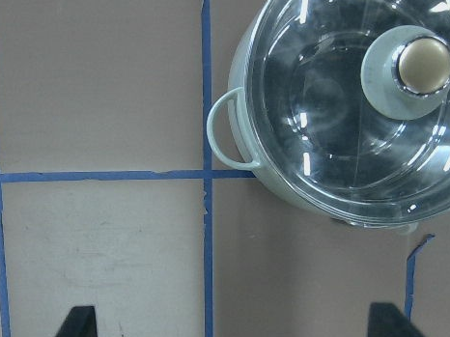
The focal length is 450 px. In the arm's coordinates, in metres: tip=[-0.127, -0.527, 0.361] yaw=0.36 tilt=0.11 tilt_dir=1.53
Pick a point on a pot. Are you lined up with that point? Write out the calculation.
Pot: at (417, 140)
Going straight down, the gripper lands at: (202, 208)
Error right in the picture ≈ 0.211 m
Error up in the picture ≈ 0.073 m
Picture right, in the arm's axes = (cos(yaw), sin(yaw)) = (cos(0.36), sin(0.36)) = (0.936, 0.352)
Picture up, in the arm's axes = (-sin(yaw), cos(yaw)) = (-0.352, 0.936)
Move = error right × picture right + error up × picture up = 0.211 × (0.936, 0.352) + 0.073 × (-0.352, 0.936) = (0.172, 0.143) m
New position = tip + move = (-0.127, -0.527) + (0.172, 0.143) = (0.045, -0.384) m
Distance to move = √(0.172² + 0.143²) = 0.224 m
Lined up (within 0.02 m)? 0.224 ≥ 0.02, so no
